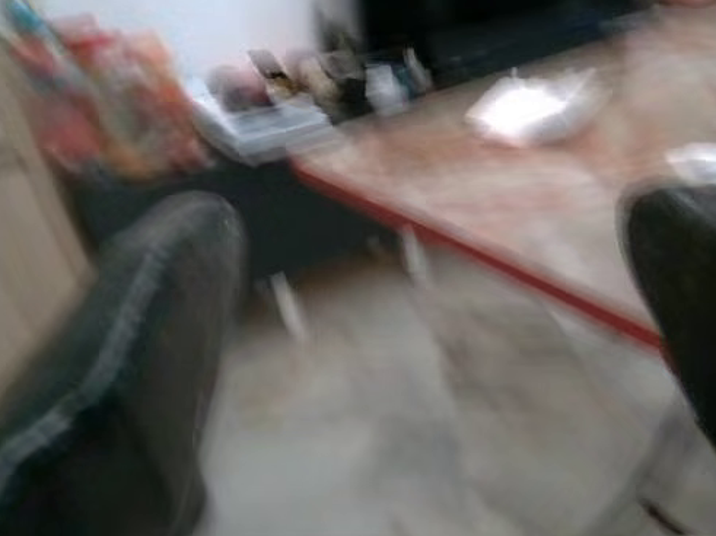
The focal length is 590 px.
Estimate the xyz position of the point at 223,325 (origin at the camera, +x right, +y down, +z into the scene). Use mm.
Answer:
(-20, 9, 90)

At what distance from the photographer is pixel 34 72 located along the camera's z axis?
111.7 cm

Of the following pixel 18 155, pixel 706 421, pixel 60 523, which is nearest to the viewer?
pixel 60 523

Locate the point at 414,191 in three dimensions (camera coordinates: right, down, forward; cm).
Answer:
(4.1, -5.6, 42.9)

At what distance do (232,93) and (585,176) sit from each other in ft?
3.340

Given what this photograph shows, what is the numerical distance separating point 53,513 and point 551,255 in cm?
28.8

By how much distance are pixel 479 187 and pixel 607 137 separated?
123 millimetres

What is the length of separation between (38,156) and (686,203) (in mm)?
1199

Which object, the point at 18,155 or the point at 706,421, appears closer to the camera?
the point at 706,421

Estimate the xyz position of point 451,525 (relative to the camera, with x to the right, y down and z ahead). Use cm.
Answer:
(15.4, 42.7, 98.7)

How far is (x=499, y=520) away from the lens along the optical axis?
38.41 inches

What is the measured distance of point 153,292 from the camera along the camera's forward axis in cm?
6.9

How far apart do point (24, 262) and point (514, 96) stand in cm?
85.5

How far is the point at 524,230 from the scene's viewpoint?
0.344 meters

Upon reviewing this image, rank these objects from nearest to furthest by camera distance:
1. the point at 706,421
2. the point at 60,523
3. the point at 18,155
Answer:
the point at 60,523 → the point at 706,421 → the point at 18,155

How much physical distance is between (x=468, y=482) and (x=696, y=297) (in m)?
1.063

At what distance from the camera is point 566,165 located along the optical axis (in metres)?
0.420

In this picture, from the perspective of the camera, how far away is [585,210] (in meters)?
0.352

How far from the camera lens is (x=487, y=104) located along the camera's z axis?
56.4cm

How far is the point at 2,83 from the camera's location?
987 millimetres

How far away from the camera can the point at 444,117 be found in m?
0.587
